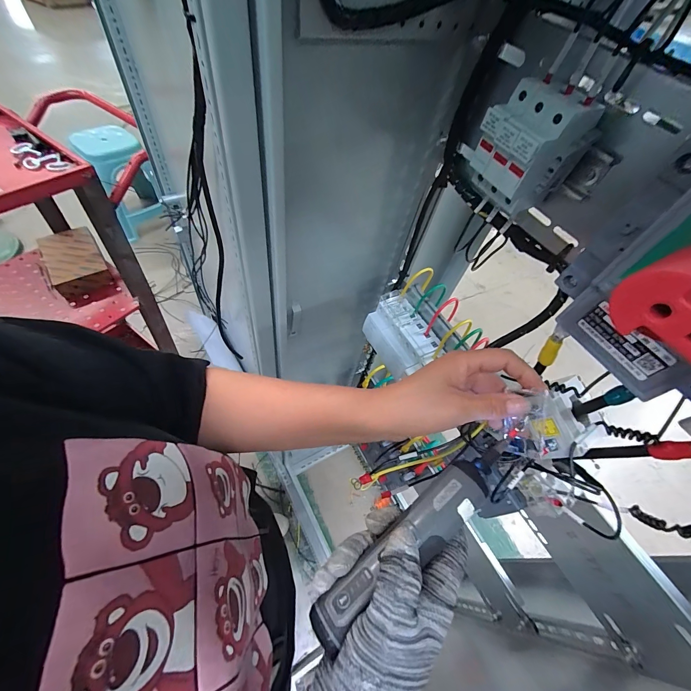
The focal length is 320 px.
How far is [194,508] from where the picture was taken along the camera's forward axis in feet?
0.651

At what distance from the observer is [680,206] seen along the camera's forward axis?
0.160 meters

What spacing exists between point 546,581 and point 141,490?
0.867 metres

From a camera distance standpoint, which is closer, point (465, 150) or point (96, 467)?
point (96, 467)

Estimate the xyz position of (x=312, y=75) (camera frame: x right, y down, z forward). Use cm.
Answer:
(-2.8, -23.3, 27.7)

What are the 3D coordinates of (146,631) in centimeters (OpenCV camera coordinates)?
(-9.6, 13.9, 15.6)

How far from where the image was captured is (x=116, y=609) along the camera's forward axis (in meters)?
0.147

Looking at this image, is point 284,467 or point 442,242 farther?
point 284,467

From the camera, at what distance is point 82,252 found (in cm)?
89.0

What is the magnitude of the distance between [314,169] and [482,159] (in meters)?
0.209

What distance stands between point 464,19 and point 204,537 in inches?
17.97

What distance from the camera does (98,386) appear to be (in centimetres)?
24.7

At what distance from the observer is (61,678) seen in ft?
0.425

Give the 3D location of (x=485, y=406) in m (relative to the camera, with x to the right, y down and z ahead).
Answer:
(0.116, 0.050, 0.265)

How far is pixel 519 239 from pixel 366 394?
0.218m

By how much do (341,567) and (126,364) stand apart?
22.5 cm

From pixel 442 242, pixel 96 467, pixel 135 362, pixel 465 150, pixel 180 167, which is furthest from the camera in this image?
pixel 180 167

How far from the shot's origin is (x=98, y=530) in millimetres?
155

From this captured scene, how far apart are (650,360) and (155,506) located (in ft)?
1.000

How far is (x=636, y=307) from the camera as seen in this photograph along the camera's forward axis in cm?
14.8

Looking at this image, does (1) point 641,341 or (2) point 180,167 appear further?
(2) point 180,167

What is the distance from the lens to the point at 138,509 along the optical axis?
17.2 cm

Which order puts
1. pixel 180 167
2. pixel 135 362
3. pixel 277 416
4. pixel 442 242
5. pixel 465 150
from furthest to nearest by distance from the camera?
pixel 180 167 > pixel 442 242 > pixel 465 150 > pixel 277 416 > pixel 135 362
